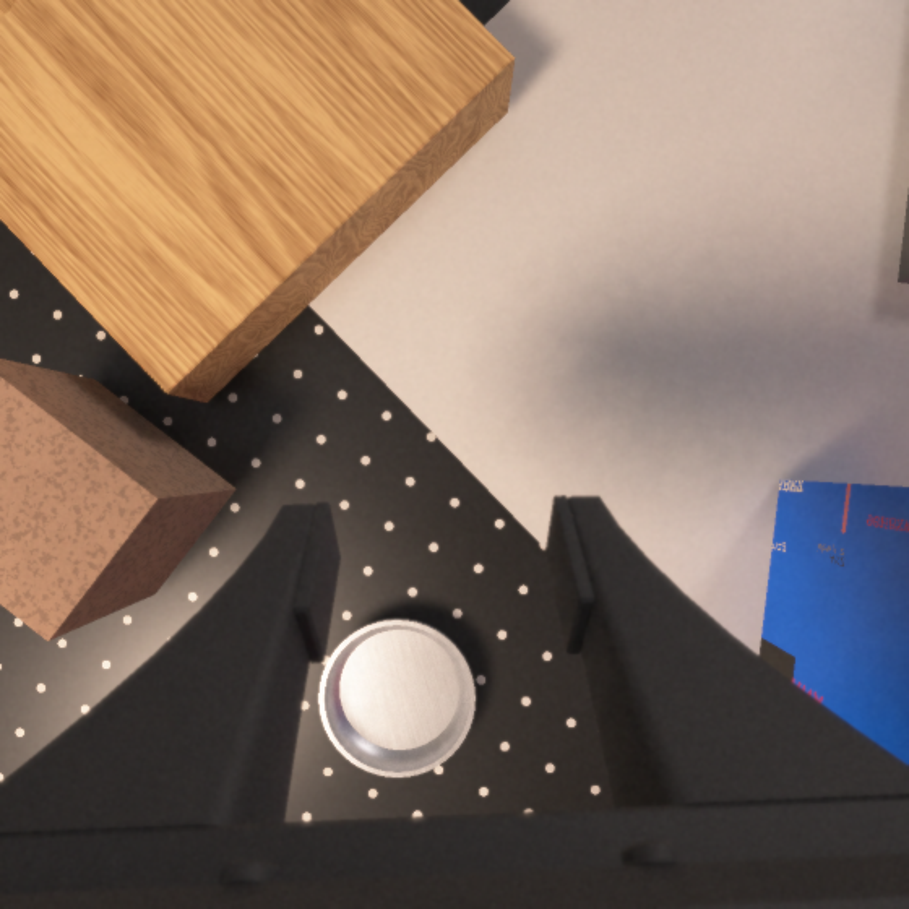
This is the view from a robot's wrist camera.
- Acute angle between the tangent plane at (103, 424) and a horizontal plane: 90°
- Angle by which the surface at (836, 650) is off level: 90°
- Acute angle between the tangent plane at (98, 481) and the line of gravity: 90°
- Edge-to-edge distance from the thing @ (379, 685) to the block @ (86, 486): 0.06 metres
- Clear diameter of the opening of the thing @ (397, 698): 0.05 metres
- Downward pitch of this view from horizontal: 89°
